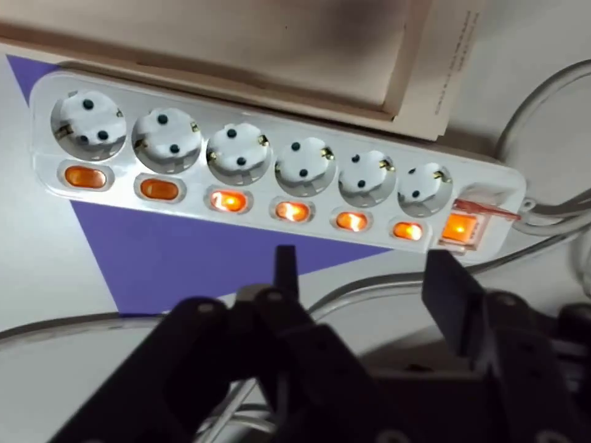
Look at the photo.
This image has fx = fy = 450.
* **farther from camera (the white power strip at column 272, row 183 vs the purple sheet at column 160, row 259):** the purple sheet
